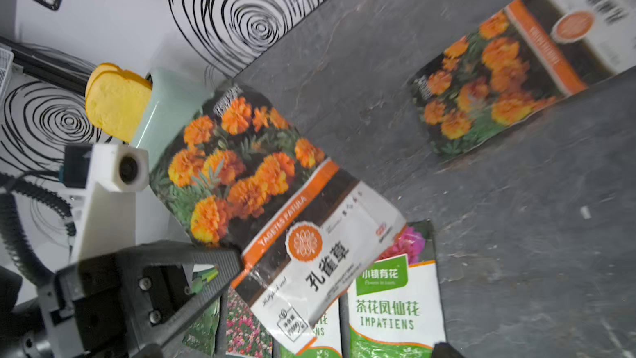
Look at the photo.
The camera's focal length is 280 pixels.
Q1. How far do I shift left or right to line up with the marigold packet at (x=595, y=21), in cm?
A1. 23.6 cm to the right.

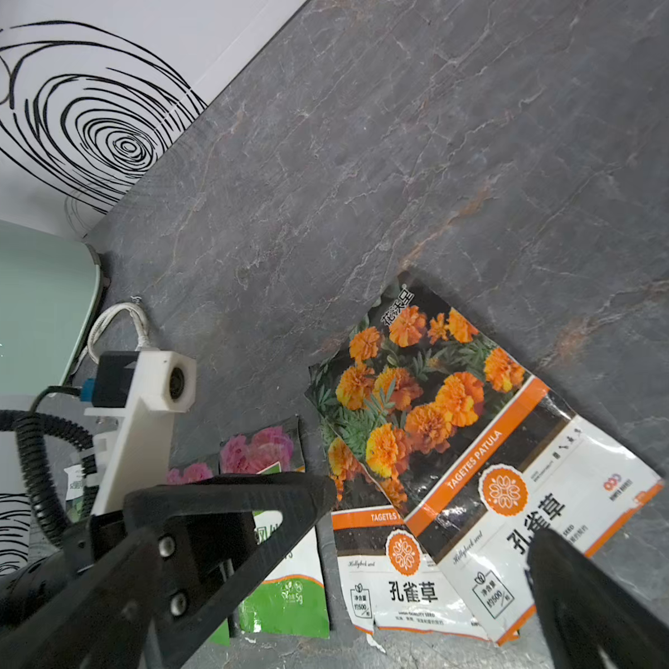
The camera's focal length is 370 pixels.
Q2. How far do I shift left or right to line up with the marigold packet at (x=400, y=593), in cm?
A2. 3.3 cm to the right.

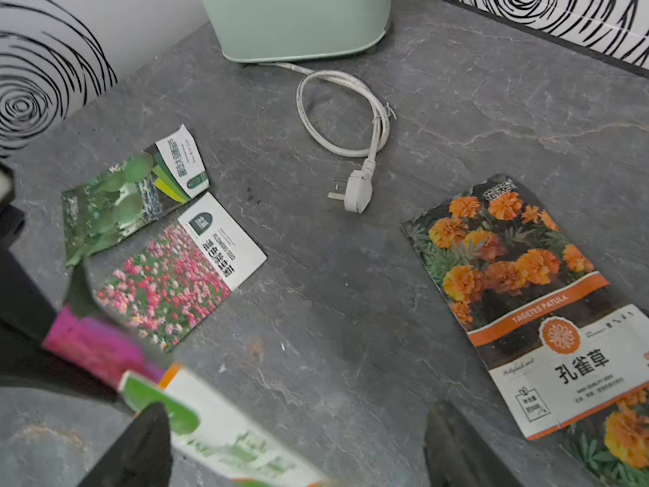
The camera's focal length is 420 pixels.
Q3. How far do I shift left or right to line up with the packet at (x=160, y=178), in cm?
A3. 16.7 cm to the left.

